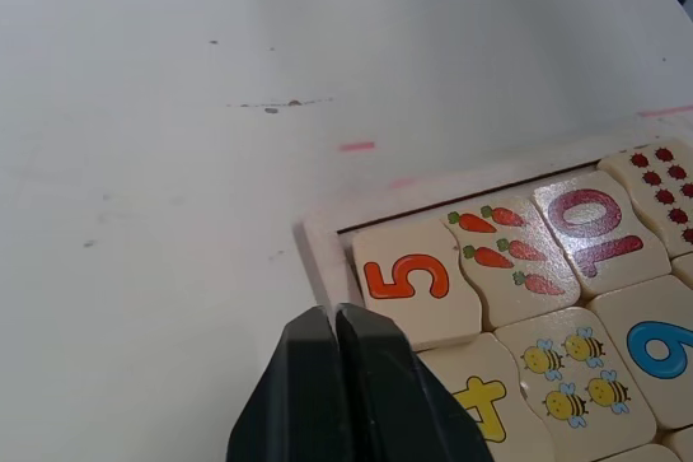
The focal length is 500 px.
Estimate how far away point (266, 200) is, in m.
0.15
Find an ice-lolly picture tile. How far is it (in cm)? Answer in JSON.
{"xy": [612, 251], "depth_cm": 13.9}
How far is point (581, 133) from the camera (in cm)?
16.0
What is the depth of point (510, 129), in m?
0.16
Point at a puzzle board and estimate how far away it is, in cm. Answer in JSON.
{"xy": [533, 273], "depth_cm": 13.6}
